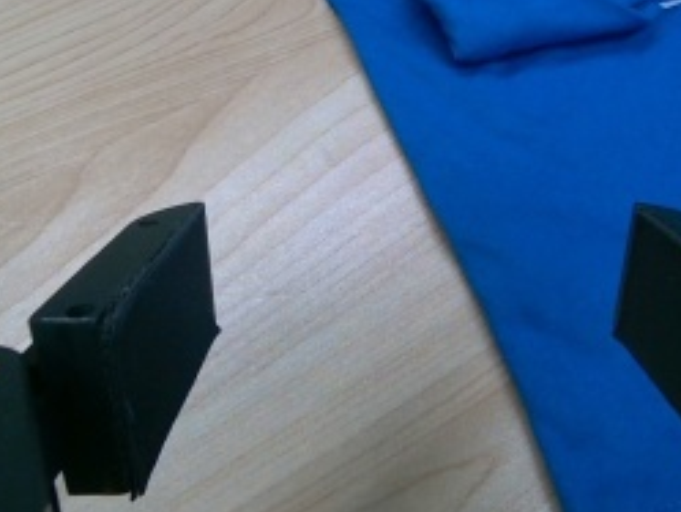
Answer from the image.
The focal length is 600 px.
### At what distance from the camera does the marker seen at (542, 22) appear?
I don't see the marker anywhere in the frame.

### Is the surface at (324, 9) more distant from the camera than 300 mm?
No

